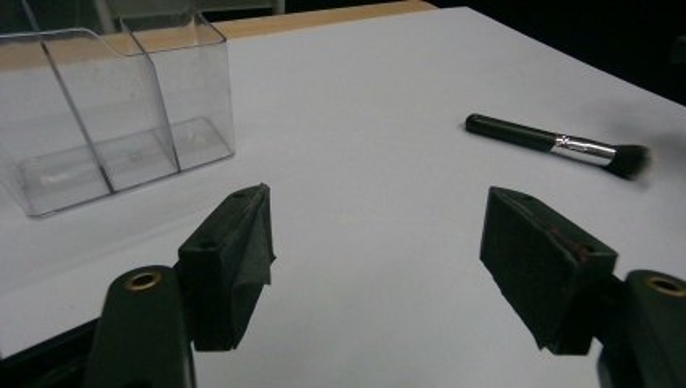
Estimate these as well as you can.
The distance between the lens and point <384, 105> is 343 mm.
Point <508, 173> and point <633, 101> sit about 290 mm from each other.
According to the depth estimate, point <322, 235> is 220 mm from the camera.
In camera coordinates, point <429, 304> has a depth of 197 mm.
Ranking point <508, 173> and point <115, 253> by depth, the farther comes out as point <508, 173>.
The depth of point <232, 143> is 252 mm.
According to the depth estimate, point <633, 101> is 441 mm from the camera.
